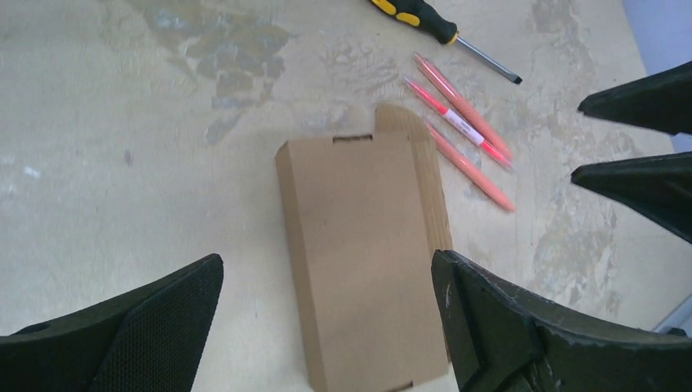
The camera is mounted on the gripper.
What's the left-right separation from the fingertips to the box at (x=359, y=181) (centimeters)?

right by 1.4 cm

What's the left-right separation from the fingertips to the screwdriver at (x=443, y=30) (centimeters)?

right by 9.7 cm

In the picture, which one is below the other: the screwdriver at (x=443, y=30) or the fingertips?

the fingertips

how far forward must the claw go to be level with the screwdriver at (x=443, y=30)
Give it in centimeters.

around 26.1 cm

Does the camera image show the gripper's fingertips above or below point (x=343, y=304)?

above

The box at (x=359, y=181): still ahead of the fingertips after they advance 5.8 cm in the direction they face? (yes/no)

yes

